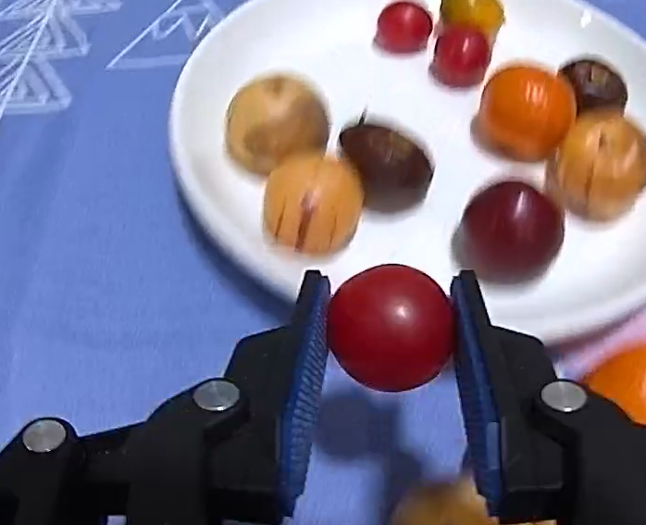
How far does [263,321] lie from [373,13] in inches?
7.95

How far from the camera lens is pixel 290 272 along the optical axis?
0.621 feet

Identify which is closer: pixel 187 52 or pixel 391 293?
pixel 391 293

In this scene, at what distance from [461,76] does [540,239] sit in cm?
12.3

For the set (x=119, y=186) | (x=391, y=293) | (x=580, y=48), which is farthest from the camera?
(x=580, y=48)

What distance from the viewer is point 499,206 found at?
0.635ft

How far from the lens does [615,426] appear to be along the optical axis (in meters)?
0.07

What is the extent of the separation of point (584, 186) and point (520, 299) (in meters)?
0.06

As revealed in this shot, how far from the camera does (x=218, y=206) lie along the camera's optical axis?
211 mm

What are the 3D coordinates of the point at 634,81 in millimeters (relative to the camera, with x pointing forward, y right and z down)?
(268, 171, -95)

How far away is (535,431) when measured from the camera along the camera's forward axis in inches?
2.96

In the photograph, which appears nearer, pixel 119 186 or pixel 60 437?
pixel 60 437

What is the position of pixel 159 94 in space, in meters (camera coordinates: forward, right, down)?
(0.296, -0.092, -0.089)

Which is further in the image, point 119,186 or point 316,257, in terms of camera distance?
point 119,186

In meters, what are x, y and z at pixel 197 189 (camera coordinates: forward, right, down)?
(0.209, -0.047, -0.026)

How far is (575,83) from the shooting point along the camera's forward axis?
10.14 inches

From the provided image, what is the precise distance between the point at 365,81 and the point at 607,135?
13.4cm

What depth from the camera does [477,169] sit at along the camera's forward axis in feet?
0.84

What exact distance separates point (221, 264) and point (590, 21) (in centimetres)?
24.8

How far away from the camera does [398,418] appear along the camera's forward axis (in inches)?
7.71

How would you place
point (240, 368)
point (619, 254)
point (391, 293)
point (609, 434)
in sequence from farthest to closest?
point (619, 254)
point (391, 293)
point (240, 368)
point (609, 434)

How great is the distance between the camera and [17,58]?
32.2cm

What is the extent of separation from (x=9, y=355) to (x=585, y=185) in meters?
0.24
